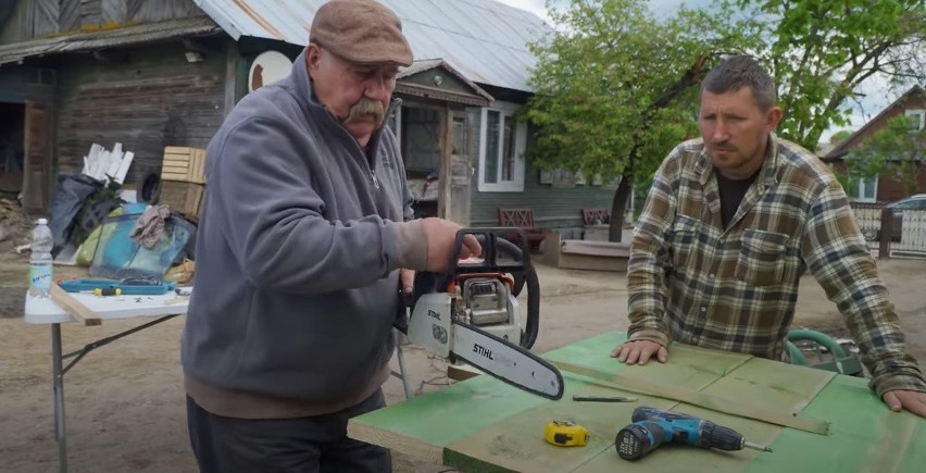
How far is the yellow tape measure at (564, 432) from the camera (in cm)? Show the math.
Opposite edges: (543, 431), (589, 436)
Actual span ≈ 10.2 cm
Apparent span = sqrt((589 - 543)^2 + (436 - 431)^2) = 46 px
Focal length ≈ 760 px
Distance from the camera = focal length * actual span / apparent span = 760 * 10.2 / 46 = 168.5 cm
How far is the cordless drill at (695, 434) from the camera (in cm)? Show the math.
Opposite edges: (621, 458), (769, 447)
Actual span ≈ 33.2 cm
Apparent span = sqrt((769 - 621)^2 + (458 - 447)^2) = 148 px
Distance from the camera = focal length * actual span / apparent span = 760 * 33.2 / 148 = 170.5 cm
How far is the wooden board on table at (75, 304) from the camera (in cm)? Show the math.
Opposite edges: (51, 286), (99, 325)
Actual span ≈ 27.7 cm
Apparent span = sqrt((99 - 51)^2 + (325 - 286)^2) = 62 px
Distance from the camera = focal length * actual span / apparent span = 760 * 27.7 / 62 = 339.5 cm
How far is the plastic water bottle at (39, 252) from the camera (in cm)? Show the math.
Opposite edges: (42, 218), (40, 296)
Actual span ≈ 37.9 cm
Apparent span = sqrt((42 - 40)^2 + (296 - 218)^2) = 78 px
Distance from the camera = focal length * actual span / apparent span = 760 * 37.9 / 78 = 369.3 cm
